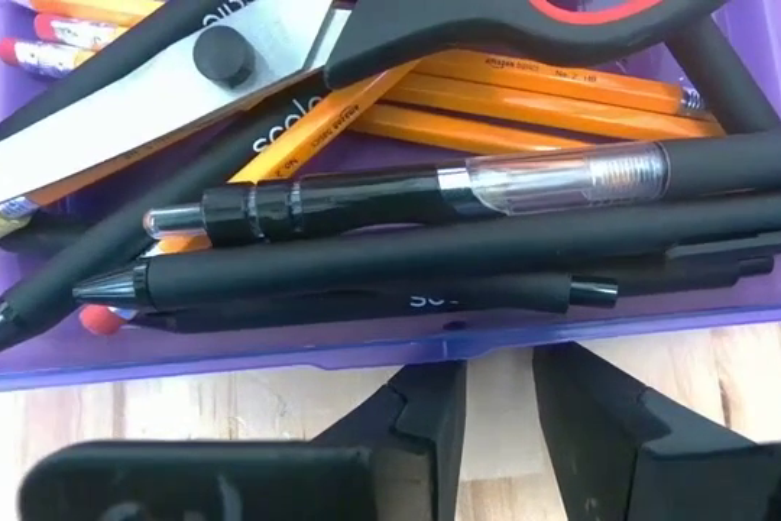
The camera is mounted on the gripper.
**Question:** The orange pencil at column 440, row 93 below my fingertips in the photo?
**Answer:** No.

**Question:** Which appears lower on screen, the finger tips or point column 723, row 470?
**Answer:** In the photo, point column 723, row 470 appears lower than the finger tips.

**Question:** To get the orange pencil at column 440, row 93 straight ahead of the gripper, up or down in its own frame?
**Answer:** Move the gripper up.

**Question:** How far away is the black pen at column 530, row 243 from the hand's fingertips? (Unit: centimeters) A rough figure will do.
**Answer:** Looks like 3 centimeters.

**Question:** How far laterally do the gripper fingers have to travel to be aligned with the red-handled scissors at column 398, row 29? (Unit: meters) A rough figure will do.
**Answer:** From here, 0.02 meters left.

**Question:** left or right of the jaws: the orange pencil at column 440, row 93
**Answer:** For the orange pencil at column 440, row 93, it's left.

